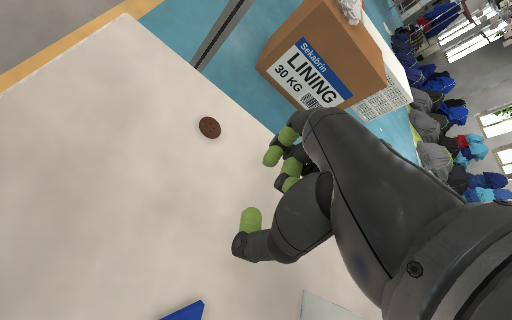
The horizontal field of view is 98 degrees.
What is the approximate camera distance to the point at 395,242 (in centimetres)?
6.5

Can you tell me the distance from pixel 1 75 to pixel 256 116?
1148 millimetres

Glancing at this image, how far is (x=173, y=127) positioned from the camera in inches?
9.10

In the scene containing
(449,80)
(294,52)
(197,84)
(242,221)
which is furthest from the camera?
(449,80)

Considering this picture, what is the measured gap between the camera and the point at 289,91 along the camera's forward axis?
1757mm

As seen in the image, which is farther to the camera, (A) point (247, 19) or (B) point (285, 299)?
(A) point (247, 19)

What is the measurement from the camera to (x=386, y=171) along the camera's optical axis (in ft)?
0.256

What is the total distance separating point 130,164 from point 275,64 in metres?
1.598

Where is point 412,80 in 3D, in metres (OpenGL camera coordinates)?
(3.772, 1.916, -5.359)

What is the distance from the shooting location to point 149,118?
0.715 feet

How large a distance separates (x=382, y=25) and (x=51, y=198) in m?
8.367

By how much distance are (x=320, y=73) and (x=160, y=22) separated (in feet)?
3.479

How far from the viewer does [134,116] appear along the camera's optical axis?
8.24 inches

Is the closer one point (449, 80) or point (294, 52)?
point (294, 52)

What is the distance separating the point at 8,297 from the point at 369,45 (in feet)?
6.484

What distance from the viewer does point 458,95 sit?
6.838m

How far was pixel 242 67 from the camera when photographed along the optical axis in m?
1.594

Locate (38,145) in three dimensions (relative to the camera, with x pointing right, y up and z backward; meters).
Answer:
(-0.155, 0.010, -0.159)

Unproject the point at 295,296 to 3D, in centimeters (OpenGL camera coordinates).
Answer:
(4.6, -15.8, -25.8)

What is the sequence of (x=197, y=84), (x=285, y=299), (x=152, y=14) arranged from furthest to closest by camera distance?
(x=152, y=14)
(x=197, y=84)
(x=285, y=299)

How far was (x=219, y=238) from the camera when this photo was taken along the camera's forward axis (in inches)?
8.75

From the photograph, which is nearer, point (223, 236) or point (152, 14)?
point (223, 236)

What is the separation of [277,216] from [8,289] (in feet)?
0.532
